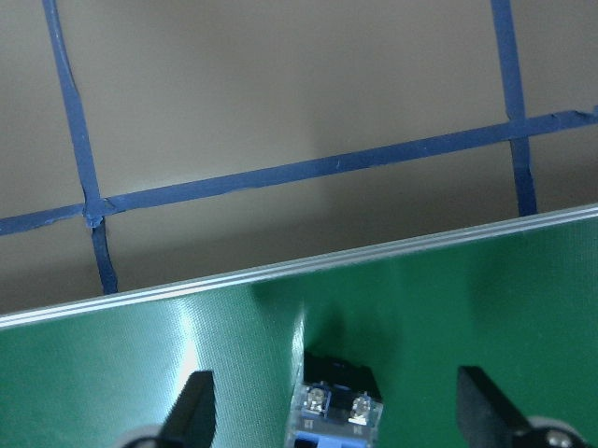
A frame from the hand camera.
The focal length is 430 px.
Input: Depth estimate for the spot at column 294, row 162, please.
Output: approx. 24.7cm
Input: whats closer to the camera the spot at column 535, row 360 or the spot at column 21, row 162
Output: the spot at column 535, row 360
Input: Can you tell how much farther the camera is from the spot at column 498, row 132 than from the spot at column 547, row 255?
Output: approx. 6.2cm
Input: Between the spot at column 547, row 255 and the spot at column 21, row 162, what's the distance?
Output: approx. 28.0cm
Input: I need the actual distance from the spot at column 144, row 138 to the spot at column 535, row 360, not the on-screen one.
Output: approx. 22.7cm
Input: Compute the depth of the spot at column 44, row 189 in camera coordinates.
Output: approx. 25.5cm
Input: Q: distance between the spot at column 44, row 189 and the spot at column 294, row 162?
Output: approx. 14.8cm
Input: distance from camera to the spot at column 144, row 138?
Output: approx. 25.0cm
